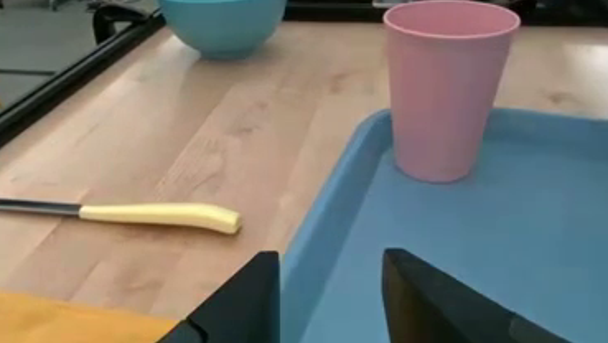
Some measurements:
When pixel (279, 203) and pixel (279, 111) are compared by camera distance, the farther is pixel (279, 111).
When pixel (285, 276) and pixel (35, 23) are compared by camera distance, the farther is pixel (35, 23).
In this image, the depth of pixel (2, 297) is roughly 29 centimetres.
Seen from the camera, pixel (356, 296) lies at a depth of 29 centimetres.
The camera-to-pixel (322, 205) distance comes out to 32 centimetres.
